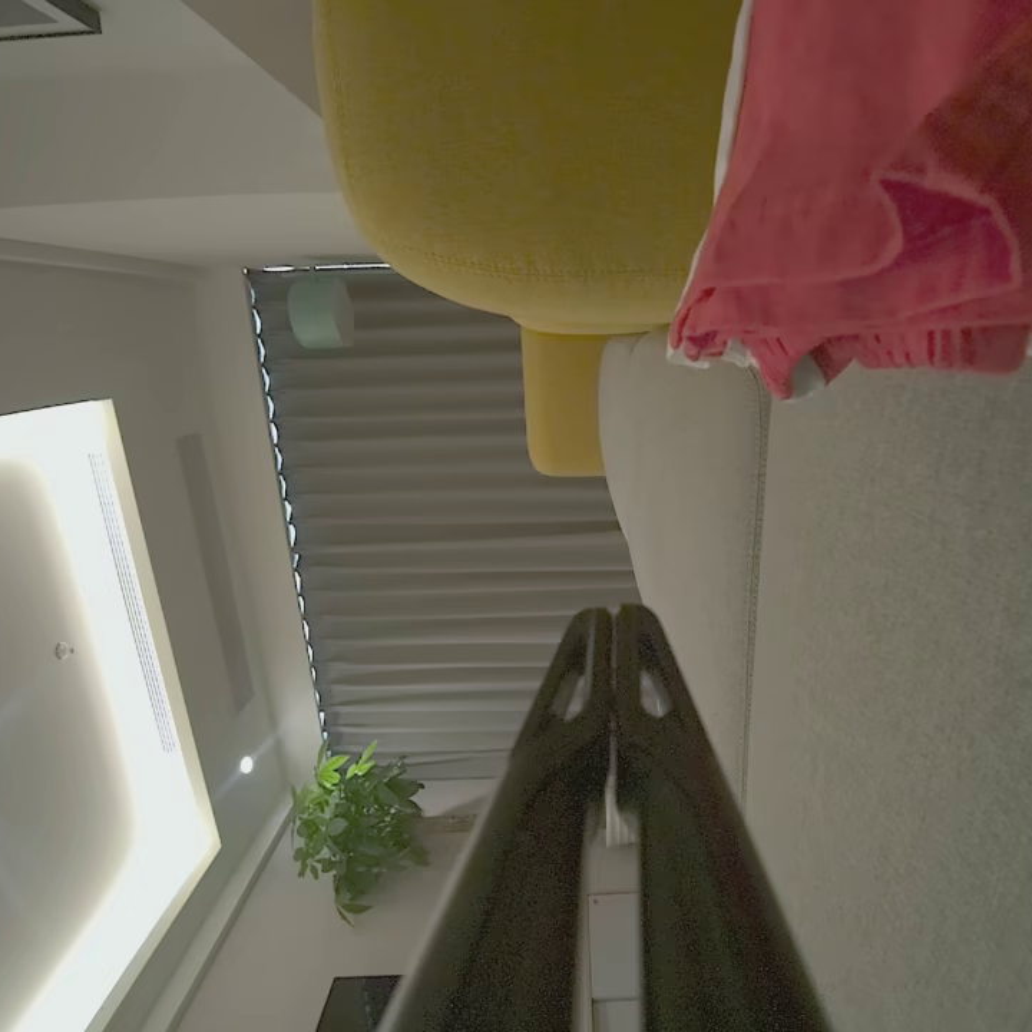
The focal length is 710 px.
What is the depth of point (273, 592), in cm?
405.5
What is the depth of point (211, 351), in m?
3.609
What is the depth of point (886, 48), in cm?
11.1
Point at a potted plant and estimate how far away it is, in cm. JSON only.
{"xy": [354, 807], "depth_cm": 355.6}
